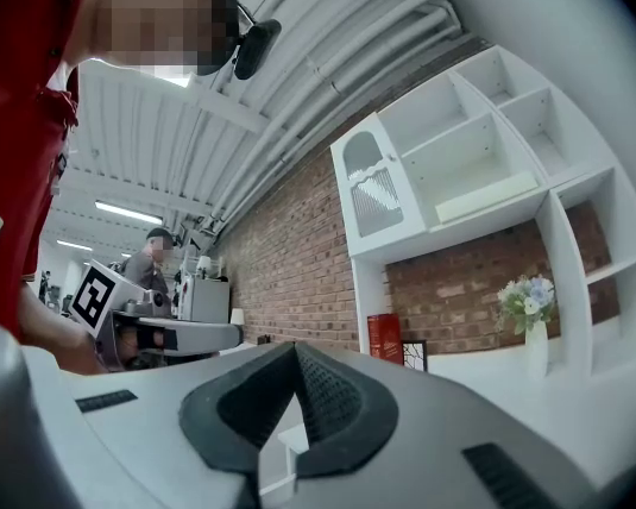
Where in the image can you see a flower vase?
(537, 328)

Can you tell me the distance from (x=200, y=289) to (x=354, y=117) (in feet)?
8.374

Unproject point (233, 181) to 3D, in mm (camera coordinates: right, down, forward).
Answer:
(-962, -851, 1843)

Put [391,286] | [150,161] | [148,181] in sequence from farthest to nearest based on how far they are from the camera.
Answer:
1. [148,181]
2. [150,161]
3. [391,286]

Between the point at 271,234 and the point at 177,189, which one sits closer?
the point at 271,234

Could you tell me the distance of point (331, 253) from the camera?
1233 mm

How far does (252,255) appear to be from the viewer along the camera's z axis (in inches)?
82.42

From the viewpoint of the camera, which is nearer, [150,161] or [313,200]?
[313,200]

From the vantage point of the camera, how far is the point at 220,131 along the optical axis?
1.584 m

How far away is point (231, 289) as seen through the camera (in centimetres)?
242.5

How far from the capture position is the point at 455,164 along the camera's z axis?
660mm

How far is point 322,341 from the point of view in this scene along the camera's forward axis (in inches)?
44.69

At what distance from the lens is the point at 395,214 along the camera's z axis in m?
0.616

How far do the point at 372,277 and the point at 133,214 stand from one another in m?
3.488

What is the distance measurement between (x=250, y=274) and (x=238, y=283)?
1.230 feet

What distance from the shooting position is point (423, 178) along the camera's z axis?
2.481 feet

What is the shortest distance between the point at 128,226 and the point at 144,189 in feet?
6.246

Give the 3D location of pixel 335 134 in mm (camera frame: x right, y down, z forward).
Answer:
(178, -1052, 1419)
